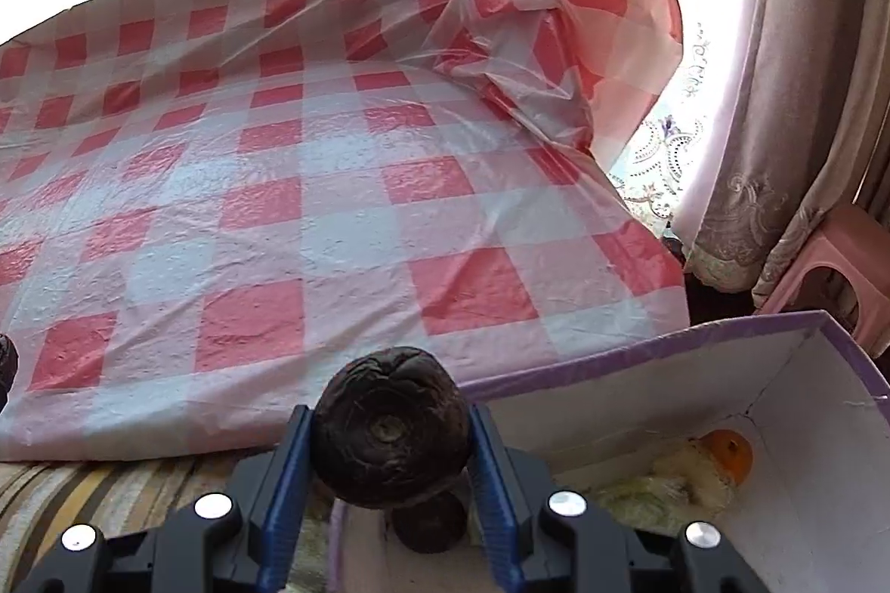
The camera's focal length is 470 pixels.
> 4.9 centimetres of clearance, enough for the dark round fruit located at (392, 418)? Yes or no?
Yes.
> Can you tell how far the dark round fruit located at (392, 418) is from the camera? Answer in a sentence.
The estimated depth of the dark round fruit located at (392, 418) from the camera is 10.8 centimetres.
